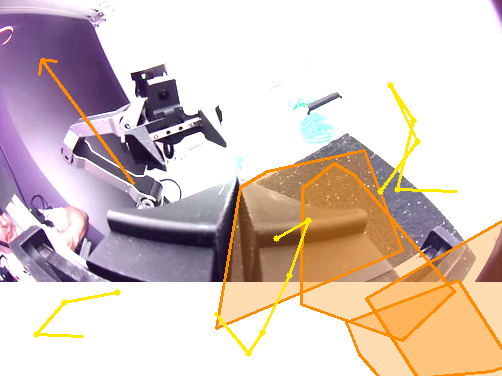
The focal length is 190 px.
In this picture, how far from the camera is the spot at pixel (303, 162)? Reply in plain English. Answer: The distance from the camera to the spot at pixel (303, 162) is 0.531 m.
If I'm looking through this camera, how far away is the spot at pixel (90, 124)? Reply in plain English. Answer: In this image, the depth of the spot at pixel (90, 124) is roughly 0.290 m.
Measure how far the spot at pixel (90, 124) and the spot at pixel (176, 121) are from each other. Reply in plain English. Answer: The vector from the spot at pixel (90, 124) to the spot at pixel (176, 121) has a length of 0.240 m.
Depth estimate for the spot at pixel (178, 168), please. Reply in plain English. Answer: The distance from the camera to the spot at pixel (178, 168) comes out to 0.702 m.
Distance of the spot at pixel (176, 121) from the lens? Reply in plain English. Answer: Relative to the camera, the spot at pixel (176, 121) sits at a depth of 0.255 m.
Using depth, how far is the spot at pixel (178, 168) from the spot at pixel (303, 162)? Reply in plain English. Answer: Taking depth into account, the spot at pixel (178, 168) and the spot at pixel (303, 162) are 0.482 m apart.
